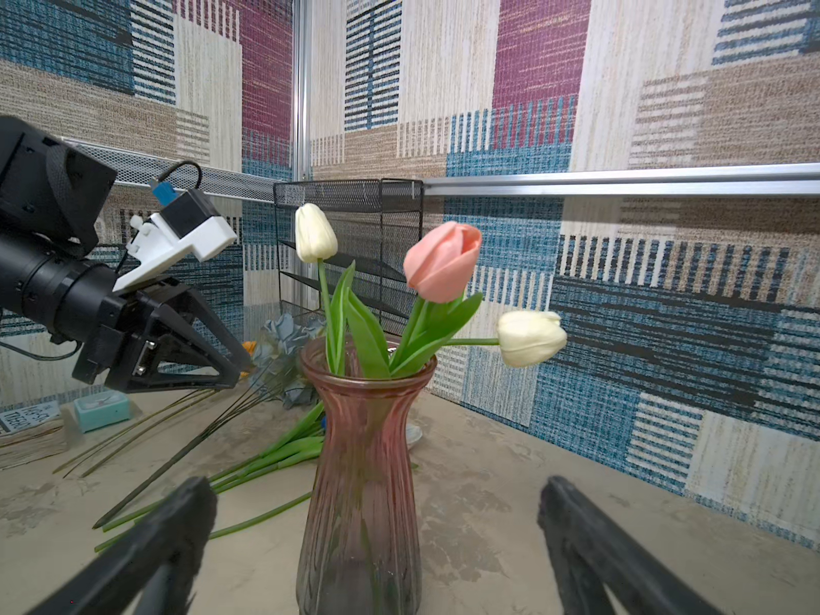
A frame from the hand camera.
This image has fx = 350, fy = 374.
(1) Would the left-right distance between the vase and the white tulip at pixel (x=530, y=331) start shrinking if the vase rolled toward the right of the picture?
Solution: Yes.
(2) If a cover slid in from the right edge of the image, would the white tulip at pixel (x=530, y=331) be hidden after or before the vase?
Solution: Before.
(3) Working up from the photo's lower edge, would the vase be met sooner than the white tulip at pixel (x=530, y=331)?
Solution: Yes.
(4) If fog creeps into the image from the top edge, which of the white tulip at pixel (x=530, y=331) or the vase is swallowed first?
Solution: The white tulip.
